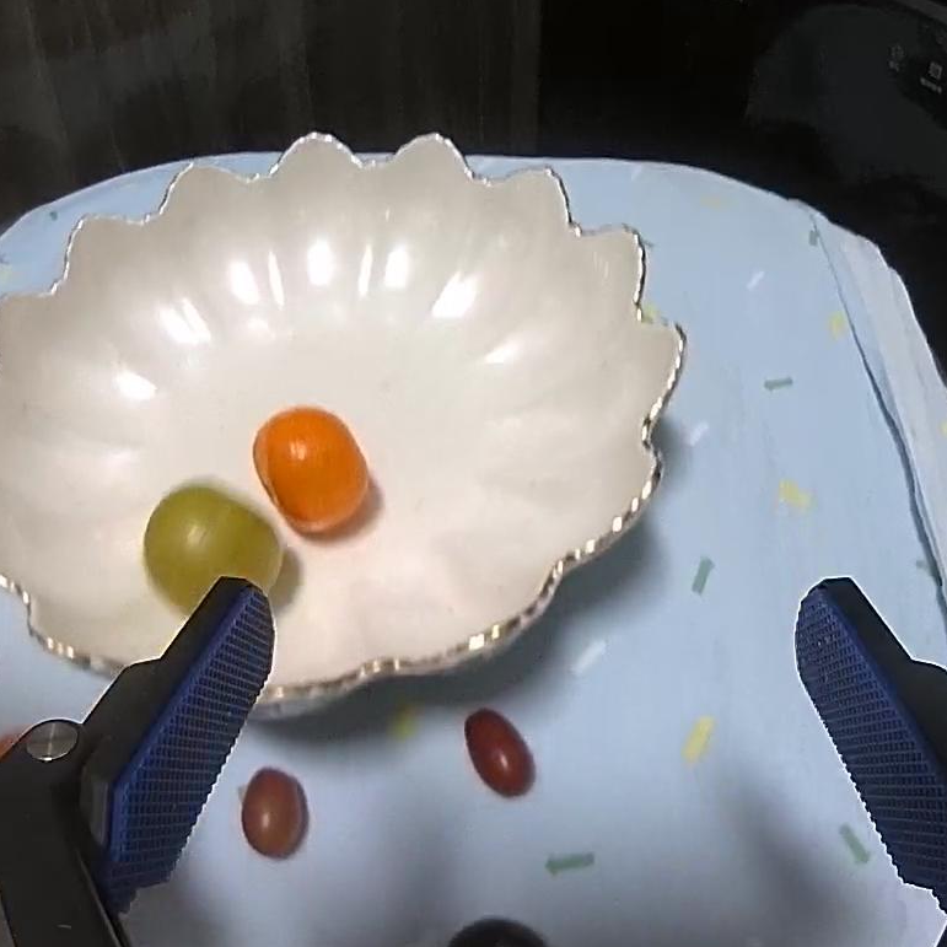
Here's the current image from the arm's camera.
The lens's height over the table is 0.242m.
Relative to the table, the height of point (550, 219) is 0.054m.
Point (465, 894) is 0.000m above the table.
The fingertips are 0.125m off the table.
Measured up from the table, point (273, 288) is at 0.019m.
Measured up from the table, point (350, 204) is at 0.045m.
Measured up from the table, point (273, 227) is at 0.040m.
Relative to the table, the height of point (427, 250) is 0.030m.
